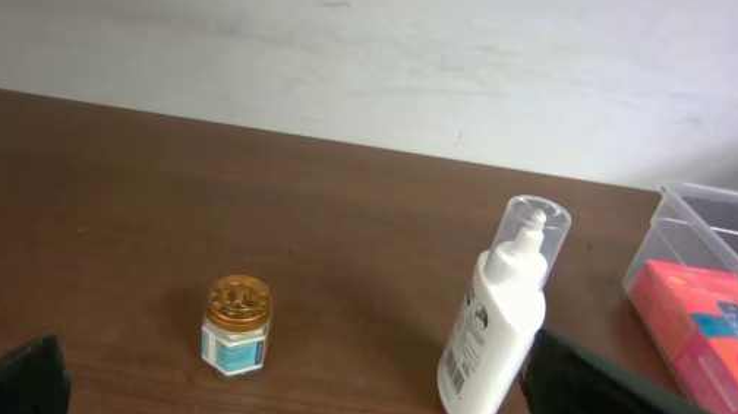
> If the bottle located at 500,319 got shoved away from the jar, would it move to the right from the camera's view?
yes
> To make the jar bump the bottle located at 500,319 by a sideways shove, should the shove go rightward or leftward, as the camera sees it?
rightward
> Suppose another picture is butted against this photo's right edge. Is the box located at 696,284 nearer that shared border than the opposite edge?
yes
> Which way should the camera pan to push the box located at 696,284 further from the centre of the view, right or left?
left
